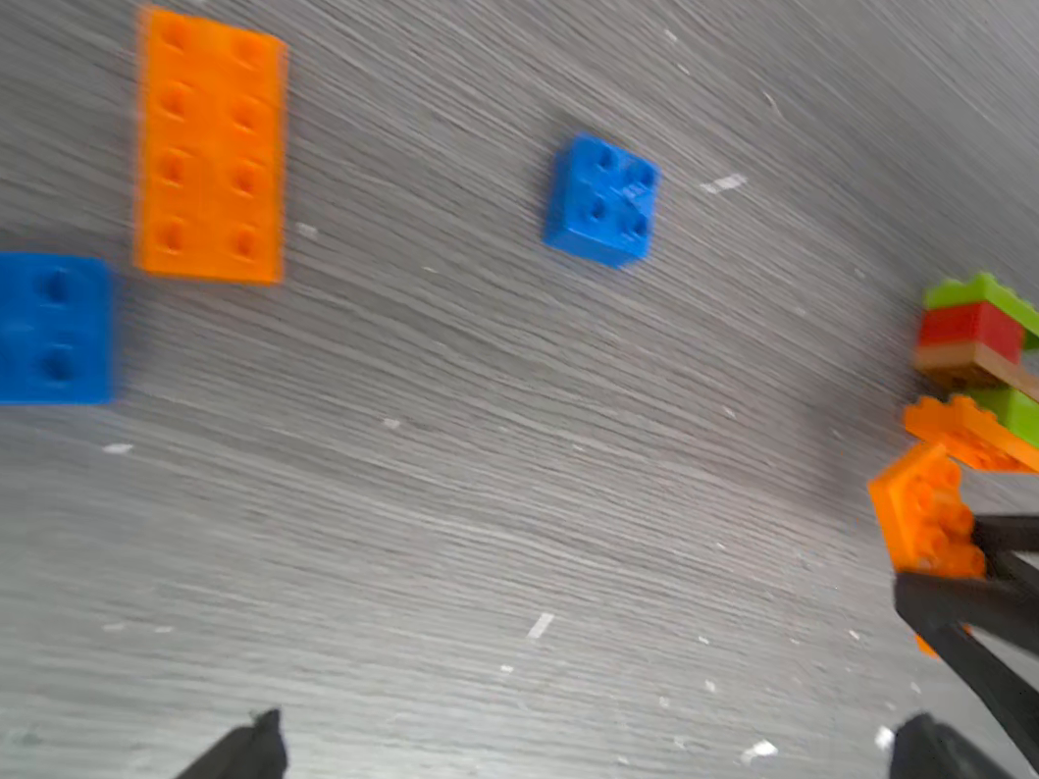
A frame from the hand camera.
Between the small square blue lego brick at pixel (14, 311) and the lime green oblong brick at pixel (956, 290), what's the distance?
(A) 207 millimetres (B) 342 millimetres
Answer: B
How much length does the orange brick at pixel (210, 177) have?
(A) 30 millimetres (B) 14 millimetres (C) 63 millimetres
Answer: C
